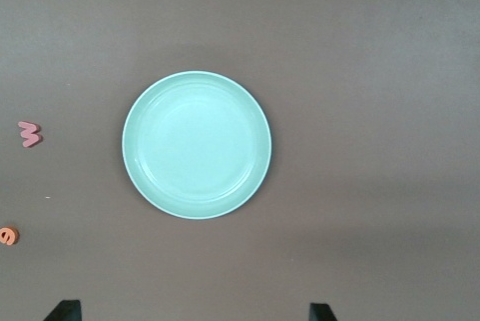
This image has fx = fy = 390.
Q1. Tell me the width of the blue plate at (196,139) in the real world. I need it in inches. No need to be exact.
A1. 8 in

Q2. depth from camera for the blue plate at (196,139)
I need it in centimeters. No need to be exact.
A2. 53 cm

